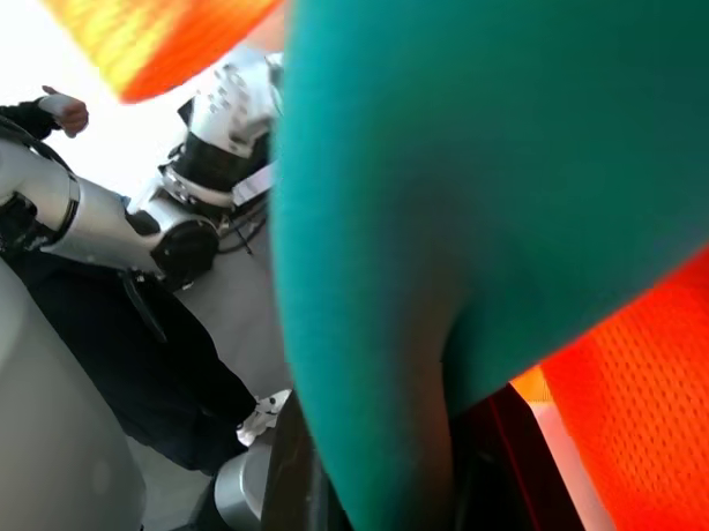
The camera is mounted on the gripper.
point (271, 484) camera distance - 6.3 cm
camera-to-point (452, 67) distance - 4.9 cm
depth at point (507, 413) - 6.5 cm
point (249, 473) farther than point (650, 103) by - 31.6 cm
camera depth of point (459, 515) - 6.0 cm
